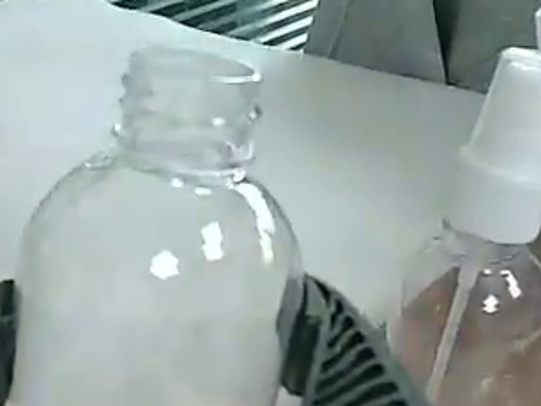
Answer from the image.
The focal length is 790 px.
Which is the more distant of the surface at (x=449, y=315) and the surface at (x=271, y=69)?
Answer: the surface at (x=271, y=69)
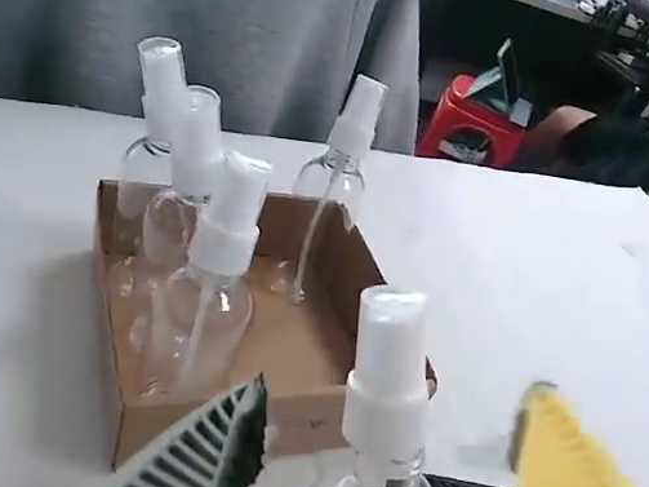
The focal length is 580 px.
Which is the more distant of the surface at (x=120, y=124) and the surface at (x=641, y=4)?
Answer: the surface at (x=641, y=4)
